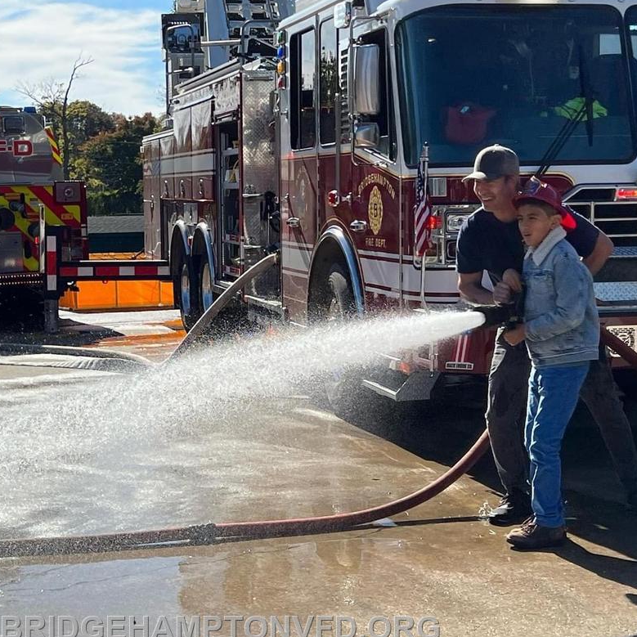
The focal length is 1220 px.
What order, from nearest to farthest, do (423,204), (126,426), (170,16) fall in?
1. (423,204)
2. (126,426)
3. (170,16)

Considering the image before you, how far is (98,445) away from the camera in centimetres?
777

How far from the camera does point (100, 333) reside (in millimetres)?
14116

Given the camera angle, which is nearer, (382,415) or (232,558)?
(232,558)

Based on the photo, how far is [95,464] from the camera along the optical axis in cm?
721

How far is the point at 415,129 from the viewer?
706 centimetres

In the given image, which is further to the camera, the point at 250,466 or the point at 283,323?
the point at 283,323

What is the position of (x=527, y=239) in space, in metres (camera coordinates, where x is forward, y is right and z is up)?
(5.44, 0.93, 0.35)

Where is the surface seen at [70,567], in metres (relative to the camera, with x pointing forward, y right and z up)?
(5.24, -1.07, -1.07)

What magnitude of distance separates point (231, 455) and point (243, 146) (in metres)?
3.94

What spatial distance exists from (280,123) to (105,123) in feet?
161

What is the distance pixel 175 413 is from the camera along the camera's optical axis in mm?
8772

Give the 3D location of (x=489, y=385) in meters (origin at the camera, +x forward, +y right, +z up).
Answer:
(5.91, 0.83, -0.33)

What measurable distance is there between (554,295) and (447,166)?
175cm

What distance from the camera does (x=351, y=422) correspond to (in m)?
8.65

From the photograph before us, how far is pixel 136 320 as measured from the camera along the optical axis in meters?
16.0

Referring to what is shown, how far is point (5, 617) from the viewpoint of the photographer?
183 inches

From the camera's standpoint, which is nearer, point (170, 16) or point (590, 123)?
point (590, 123)

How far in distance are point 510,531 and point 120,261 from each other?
901 cm

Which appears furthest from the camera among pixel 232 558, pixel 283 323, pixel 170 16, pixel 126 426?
pixel 170 16

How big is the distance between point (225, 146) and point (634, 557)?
7.51m

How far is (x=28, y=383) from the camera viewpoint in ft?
34.1

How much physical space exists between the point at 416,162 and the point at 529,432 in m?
2.12
